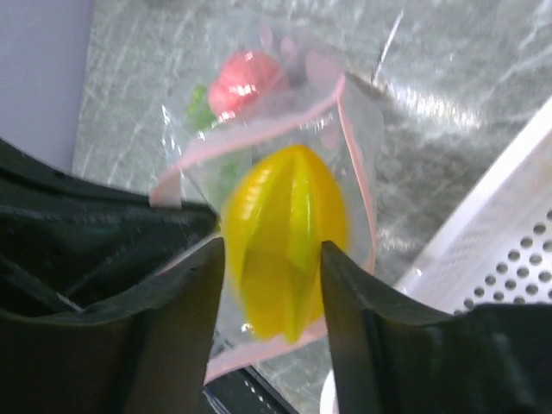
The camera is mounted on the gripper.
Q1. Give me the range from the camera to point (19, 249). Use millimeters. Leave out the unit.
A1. 150

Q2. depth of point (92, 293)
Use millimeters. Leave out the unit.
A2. 175

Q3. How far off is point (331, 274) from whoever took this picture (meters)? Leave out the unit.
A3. 0.110

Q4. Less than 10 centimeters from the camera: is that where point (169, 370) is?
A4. yep

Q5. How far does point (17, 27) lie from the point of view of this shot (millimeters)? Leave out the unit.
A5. 511

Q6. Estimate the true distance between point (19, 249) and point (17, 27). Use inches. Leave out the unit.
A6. 21.4

